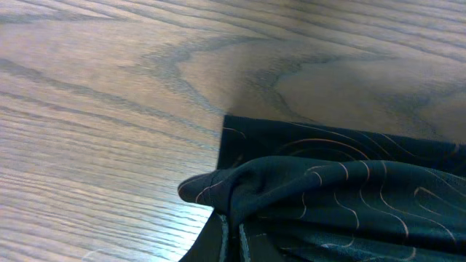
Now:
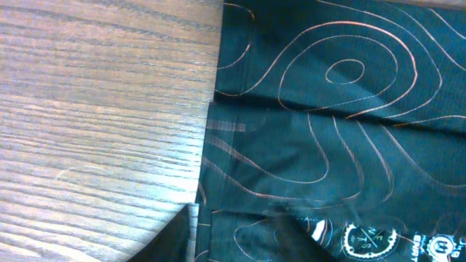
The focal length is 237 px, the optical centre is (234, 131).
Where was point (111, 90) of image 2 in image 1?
[150, 183]
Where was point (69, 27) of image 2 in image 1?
[125, 130]
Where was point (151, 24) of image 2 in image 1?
[192, 135]
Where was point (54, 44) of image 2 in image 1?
[109, 142]
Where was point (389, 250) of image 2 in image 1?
out of view
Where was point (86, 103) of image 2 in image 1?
[126, 192]
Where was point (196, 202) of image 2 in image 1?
out of view
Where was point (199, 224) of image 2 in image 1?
out of view
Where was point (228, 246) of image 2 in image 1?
out of view
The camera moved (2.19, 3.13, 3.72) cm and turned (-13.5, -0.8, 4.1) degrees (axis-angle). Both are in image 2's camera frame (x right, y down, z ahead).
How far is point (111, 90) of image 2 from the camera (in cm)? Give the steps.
Match in image 1: (150, 183)
Lens distortion: small
Without the rotation = (150, 183) rotated by (13.5, 0.8, -4.1) degrees = (158, 132)
Shift in x = 158 - 111 = 47 px
Pixels from centre = 158 - 234 = -76 px
Depth = (focal length × move right - pixels from centre × move ahead) / shift = (237 × 2.19 - (-76) × 3.72) / 47 = (519.03 - (-282.72)) / 47 = 801.75 / 47 = 17.1 cm
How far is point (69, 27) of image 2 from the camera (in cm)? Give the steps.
Match in image 1: (125, 130)
Lens distortion: small
Without the rotation = (125, 130) rotated by (13.5, 0.8, -4.1) degrees = (124, 81)
Shift in x = 124 - 69 = 55 px
Pixels from centre = 124 - 234 = -110 px
Depth = (focal length × move right - pixels from centre × move ahead) / shift = (237 × 2.19 - (-110) × 3.72) / 55 = (519.03 - (-409.2)) / 55 = 928.23 / 55 = 16.9 cm
